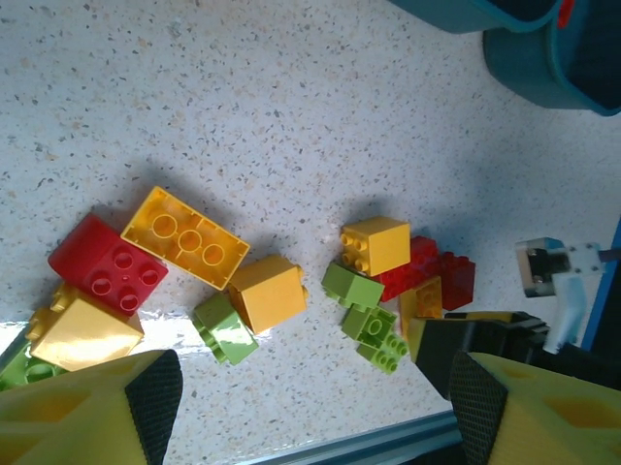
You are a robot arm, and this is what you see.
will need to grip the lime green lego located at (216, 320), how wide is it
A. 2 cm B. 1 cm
A. 2 cm
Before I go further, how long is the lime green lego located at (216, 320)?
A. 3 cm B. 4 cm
B. 4 cm
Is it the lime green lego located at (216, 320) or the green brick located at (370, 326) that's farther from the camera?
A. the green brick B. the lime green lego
A. the green brick
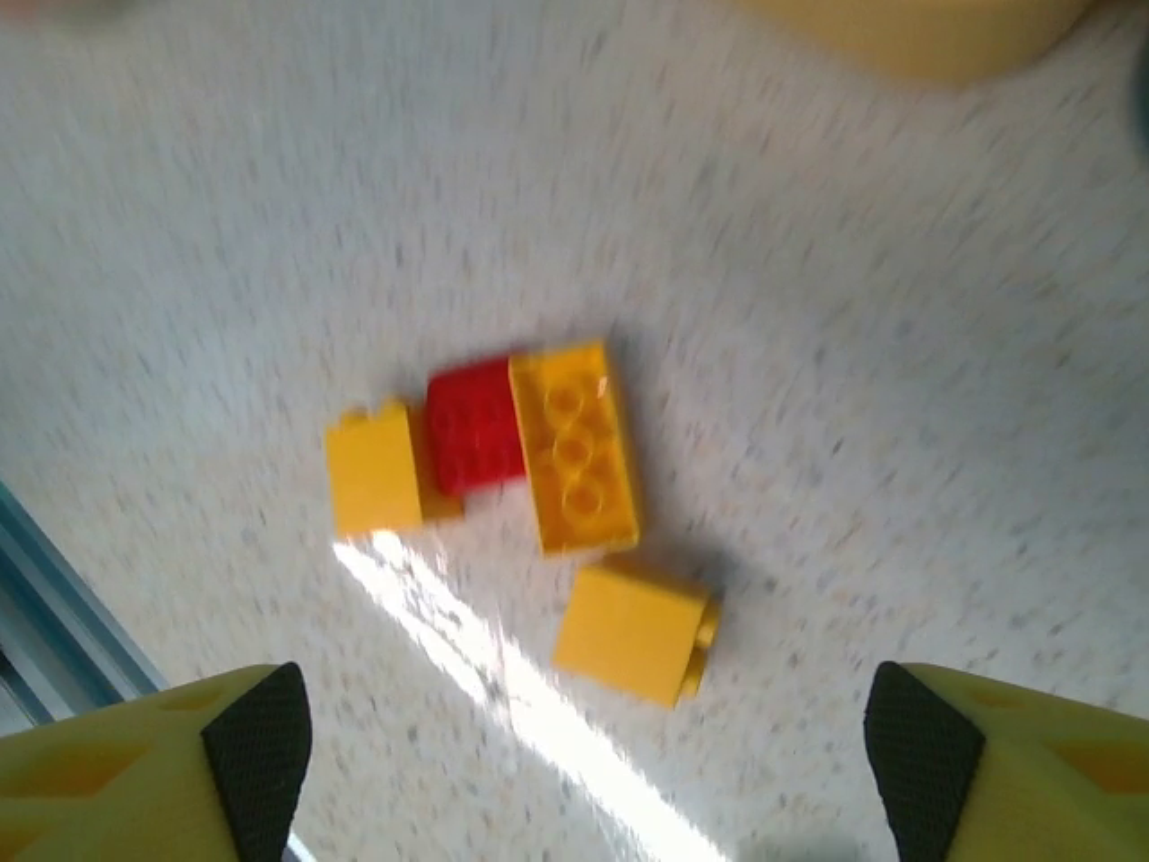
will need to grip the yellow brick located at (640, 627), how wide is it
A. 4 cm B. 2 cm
A. 4 cm
